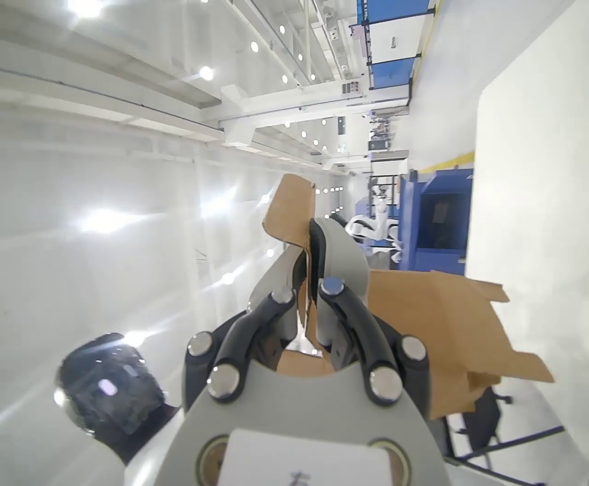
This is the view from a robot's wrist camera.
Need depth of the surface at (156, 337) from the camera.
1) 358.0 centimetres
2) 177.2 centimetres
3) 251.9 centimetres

1) 358.0 centimetres

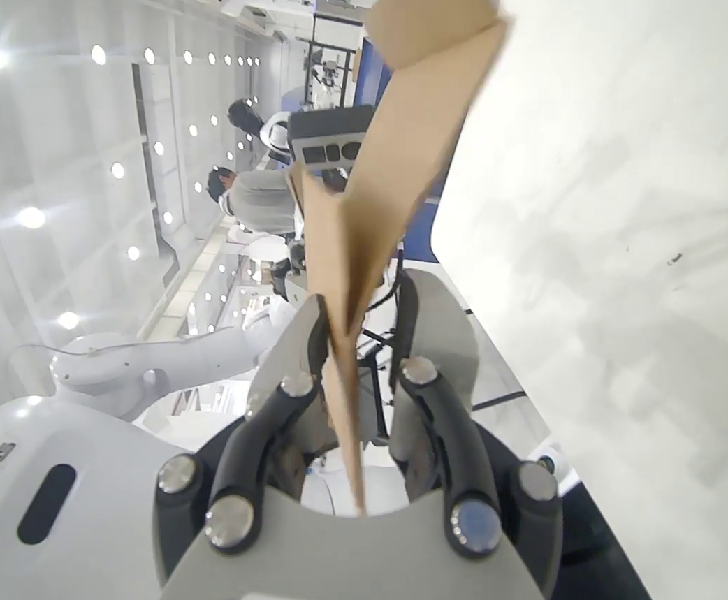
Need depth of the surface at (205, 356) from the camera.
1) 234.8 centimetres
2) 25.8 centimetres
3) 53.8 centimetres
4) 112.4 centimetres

3) 53.8 centimetres

